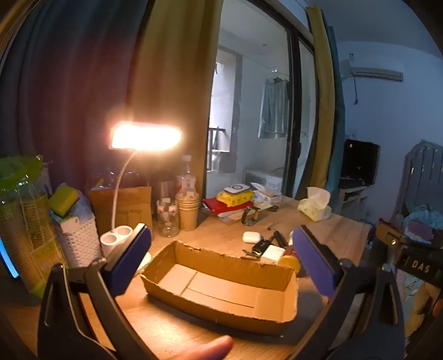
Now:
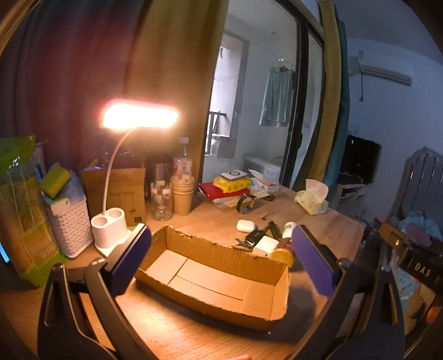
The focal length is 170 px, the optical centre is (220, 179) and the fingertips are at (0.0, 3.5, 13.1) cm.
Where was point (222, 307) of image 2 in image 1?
[234, 313]
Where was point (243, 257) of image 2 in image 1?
[251, 266]
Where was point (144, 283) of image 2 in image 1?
[156, 296]
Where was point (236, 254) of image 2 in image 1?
[243, 263]
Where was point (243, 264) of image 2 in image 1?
[251, 272]
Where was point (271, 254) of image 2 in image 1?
[278, 261]
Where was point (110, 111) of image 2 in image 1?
[117, 132]
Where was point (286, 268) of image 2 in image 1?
[294, 273]
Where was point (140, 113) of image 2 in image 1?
[146, 134]
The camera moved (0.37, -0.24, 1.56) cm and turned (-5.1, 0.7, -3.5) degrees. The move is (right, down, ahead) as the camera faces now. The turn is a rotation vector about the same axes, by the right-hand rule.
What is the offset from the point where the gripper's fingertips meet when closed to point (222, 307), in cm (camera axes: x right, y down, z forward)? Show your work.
Same point in image 1: (234, 313)
Lens distortion: too large to triangulate
Depth ≈ 23.6 cm
Right of the camera ≈ 0.4 cm
Down from the camera ≈ 22.4 cm
From the fingertips = (right, down, depth) − fingertips = (0.4, 22.4, 23.6) − (0.0, 3.5, 13.1) = (0.4, 18.9, 10.5) cm
Between the fingers? no
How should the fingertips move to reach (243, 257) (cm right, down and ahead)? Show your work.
Same point in image 1: (251, 266)
Lens distortion: too large to triangulate
Depth ≈ 29.4 cm
Right of the camera ≈ 4.3 cm
Down from the camera ≈ 14.8 cm
From the fingertips = (right, down, depth) − fingertips = (4.3, 14.8, 29.4) − (0.0, 3.5, 13.1) = (4.3, 11.3, 16.3) cm
Between the fingers? no
